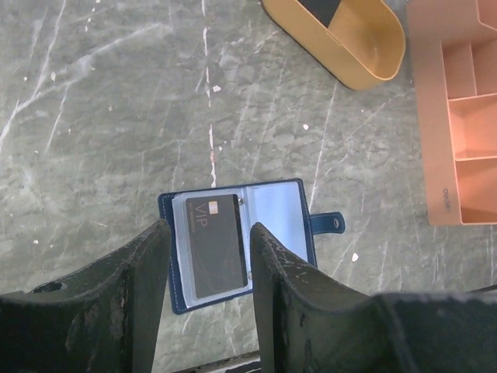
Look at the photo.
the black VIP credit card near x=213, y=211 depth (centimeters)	30
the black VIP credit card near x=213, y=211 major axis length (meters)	0.09
